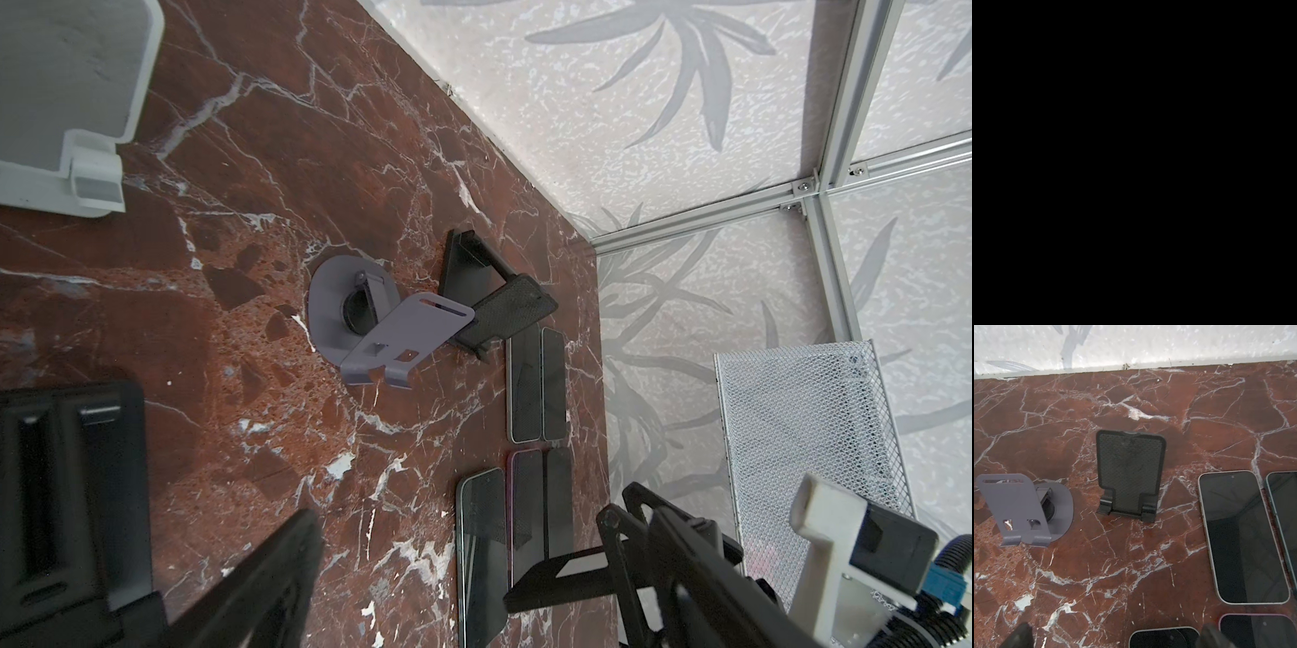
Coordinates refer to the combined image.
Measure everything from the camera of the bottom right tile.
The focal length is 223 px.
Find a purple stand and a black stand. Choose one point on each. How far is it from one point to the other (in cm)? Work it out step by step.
Purple stand: at (1016, 509), depth ≈ 23.4 cm
Black stand: at (1130, 471), depth ≈ 23.2 cm
Gap across the image ≈ 12.4 cm
Depth gap = 23.4 - 23.2 = 0.2 cm
Total distance = √(gap across the image² + depth gap²) = √(12.4² + 0.2²) = 12.4 cm
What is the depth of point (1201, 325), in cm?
37.3
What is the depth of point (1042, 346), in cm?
41.5
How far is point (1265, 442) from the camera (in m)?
0.309
